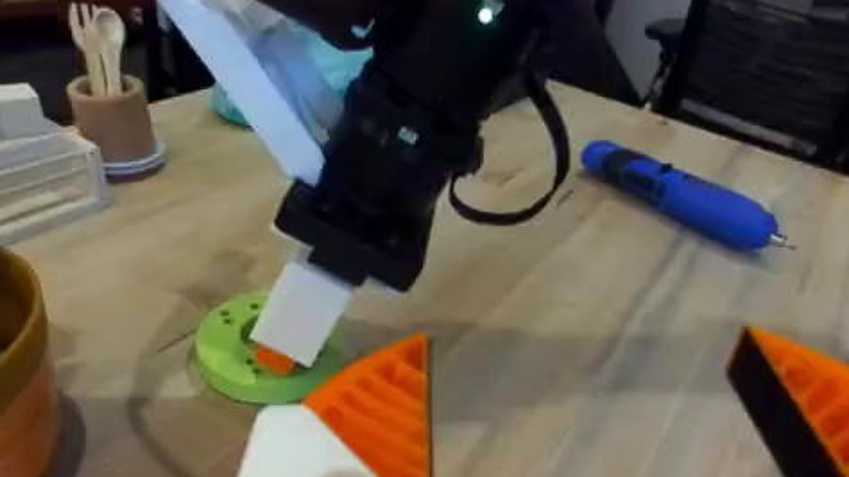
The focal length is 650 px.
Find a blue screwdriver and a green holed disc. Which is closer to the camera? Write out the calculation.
Blue screwdriver: at (690, 199), depth ≈ 61.0 cm
Green holed disc: at (233, 373), depth ≈ 37.2 cm
Depths: 37.2 < 61.0
Closer: green holed disc
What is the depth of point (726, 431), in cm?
41.5
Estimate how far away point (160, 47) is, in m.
2.637
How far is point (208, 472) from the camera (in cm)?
33.7
